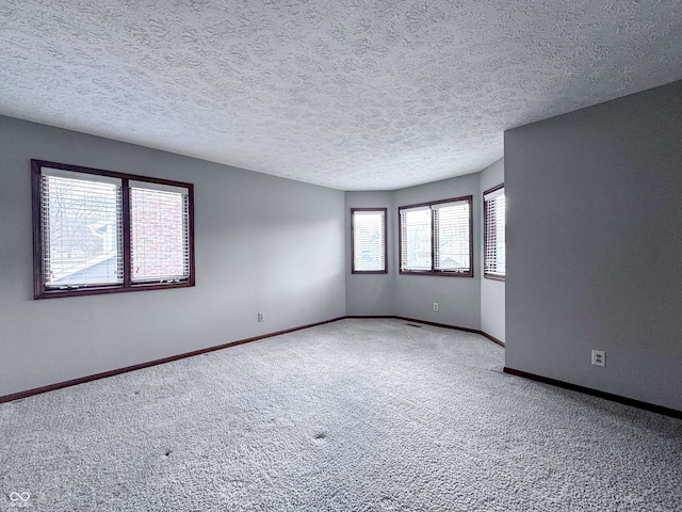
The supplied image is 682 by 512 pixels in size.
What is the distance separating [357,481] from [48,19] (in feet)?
9.47

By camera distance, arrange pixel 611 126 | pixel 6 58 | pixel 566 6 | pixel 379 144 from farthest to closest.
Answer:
pixel 379 144
pixel 611 126
pixel 6 58
pixel 566 6

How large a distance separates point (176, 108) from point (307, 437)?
2.73m

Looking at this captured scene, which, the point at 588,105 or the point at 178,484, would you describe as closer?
the point at 178,484

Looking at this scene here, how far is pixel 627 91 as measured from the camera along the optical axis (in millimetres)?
2309

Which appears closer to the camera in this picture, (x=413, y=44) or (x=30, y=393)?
(x=413, y=44)

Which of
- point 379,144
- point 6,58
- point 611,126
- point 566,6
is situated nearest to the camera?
point 566,6

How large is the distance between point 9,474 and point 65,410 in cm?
81

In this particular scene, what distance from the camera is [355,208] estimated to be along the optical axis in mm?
5723

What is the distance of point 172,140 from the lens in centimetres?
318

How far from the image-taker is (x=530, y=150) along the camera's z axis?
116 inches

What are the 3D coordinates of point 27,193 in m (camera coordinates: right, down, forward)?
(-2.82, -0.56, 2.69)

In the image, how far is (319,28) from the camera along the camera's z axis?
5.29 ft

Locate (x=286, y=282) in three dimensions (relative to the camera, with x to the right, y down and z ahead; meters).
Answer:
(-0.87, 0.41, 4.75)

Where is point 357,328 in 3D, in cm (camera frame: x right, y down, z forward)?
(27, 119, 496)

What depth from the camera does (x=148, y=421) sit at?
224 cm

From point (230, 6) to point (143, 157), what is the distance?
253 cm

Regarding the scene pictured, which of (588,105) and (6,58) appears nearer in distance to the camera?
(6,58)

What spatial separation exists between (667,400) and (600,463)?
41.9 inches

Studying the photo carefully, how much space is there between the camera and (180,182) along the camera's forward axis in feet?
11.9

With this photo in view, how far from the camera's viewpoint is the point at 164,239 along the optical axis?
3.55m

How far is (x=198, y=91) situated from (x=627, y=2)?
2.57m

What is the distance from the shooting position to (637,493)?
1514 millimetres
